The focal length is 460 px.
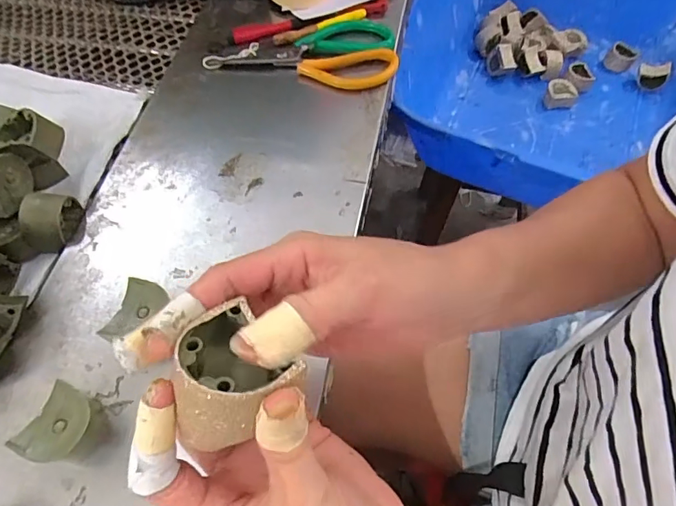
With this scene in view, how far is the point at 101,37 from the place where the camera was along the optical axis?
0.543 m

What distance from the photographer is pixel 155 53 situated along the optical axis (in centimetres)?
53.0

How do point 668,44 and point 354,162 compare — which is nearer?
point 354,162

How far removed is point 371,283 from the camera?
18.4 cm

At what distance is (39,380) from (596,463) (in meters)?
0.354

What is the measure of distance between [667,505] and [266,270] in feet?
0.587

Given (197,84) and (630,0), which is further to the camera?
(630,0)

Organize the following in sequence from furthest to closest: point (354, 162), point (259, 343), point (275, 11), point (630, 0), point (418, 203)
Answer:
point (418, 203) → point (630, 0) → point (275, 11) → point (354, 162) → point (259, 343)

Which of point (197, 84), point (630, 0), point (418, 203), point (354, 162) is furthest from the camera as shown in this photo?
point (418, 203)

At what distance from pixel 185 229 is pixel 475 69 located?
684mm

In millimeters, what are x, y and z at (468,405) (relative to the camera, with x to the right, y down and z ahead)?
(119, 139, 420)

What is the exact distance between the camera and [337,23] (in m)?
0.509

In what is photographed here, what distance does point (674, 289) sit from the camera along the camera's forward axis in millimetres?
200

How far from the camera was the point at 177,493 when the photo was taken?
187mm

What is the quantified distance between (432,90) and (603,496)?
66.2cm

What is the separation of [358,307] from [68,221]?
33.1 cm

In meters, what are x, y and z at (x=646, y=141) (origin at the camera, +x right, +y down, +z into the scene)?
(0.521, -0.189, 0.776)

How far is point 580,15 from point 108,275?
93.9 cm

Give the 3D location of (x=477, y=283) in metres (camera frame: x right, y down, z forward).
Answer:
(0.068, 0.015, 0.226)

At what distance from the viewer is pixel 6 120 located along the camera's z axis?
15.33 inches

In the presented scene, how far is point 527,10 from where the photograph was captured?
87.9 cm

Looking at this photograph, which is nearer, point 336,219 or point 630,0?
point 336,219

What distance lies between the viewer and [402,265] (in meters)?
0.200
